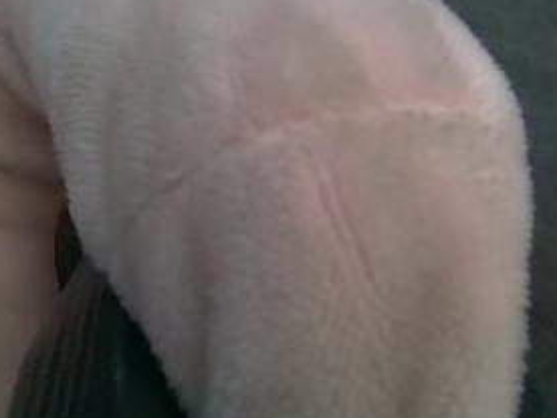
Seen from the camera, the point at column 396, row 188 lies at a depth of 6 cm.
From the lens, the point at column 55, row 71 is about 7 cm away.
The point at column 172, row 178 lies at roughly 6 cm from the camera.
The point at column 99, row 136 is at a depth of 7 cm.
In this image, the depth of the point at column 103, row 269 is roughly 6 cm.
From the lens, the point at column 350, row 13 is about 6 cm away.
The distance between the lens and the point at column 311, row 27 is 6 cm.
